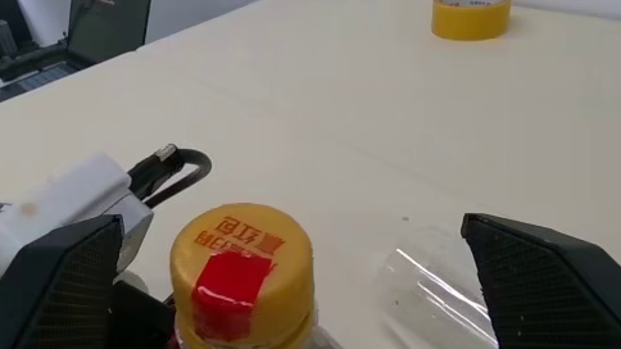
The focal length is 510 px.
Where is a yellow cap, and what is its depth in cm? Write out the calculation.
Location: (243, 255)
Opposite edges: (174, 291), (313, 285)
Size in pixels = √((313 − 174)² + (291 − 285)²) = 139 px
True size ≈ 2.5 cm
Distance from the camera = focal length × true size / size in pixels = 510 × 2.5 / 139 = 9.2 cm
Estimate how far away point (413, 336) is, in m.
0.275
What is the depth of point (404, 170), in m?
0.390
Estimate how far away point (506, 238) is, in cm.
8.8
